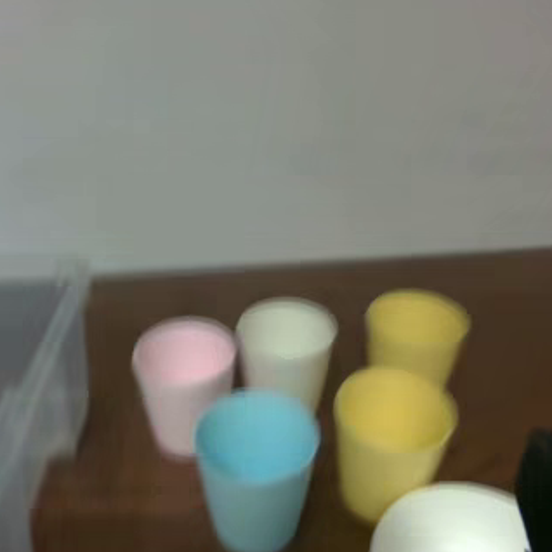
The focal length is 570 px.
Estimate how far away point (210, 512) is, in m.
0.377
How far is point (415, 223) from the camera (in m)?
0.703
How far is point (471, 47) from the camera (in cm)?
61.0
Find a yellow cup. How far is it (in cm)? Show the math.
Pixel: (393, 410)
Edges: (350, 511), (413, 373)
Apparent size = √((413 − 350)² + (511 − 373)²) = 152 px
Actual size ≈ 10.5 cm
Distance = focal length × actual size / apparent size = 570 × 10.5 / 152 = 39.4 cm
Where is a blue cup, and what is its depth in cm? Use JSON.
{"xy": [257, 427], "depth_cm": 39.3}
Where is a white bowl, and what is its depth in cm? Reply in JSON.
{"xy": [450, 533], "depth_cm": 36.2}
